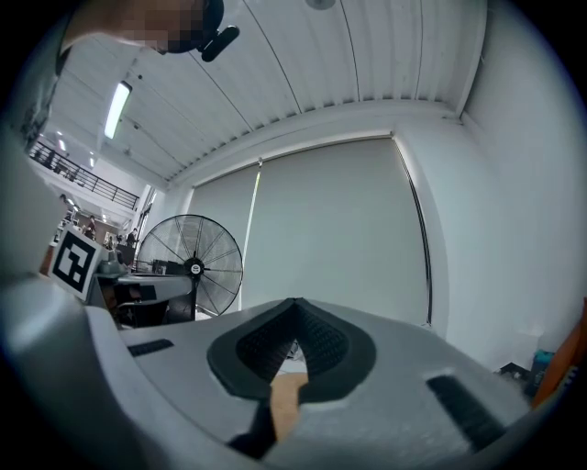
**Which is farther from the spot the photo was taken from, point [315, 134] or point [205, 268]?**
Point [315, 134].

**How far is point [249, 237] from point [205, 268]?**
About 0.68 m.

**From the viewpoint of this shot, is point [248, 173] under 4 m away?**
Yes.

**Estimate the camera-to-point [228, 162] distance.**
About 1.94 m.

